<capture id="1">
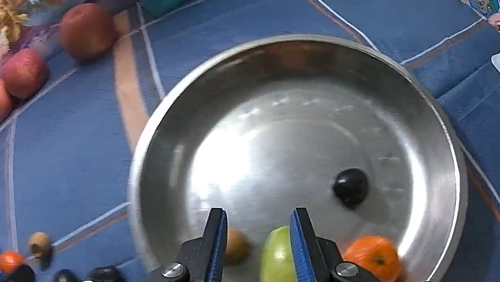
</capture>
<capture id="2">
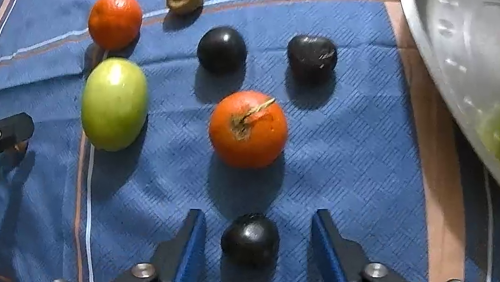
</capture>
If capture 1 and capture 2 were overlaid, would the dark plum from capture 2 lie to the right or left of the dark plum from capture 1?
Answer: Left.
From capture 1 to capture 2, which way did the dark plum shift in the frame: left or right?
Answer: Left.
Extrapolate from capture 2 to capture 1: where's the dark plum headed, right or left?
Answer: Right.
